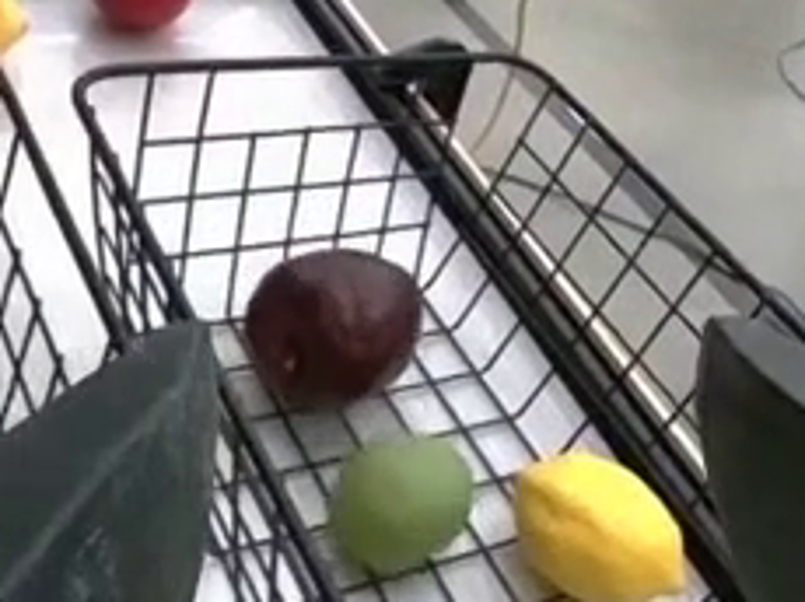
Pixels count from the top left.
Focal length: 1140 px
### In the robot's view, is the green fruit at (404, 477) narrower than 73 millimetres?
Yes.

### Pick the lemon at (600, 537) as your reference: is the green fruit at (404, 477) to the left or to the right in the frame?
left

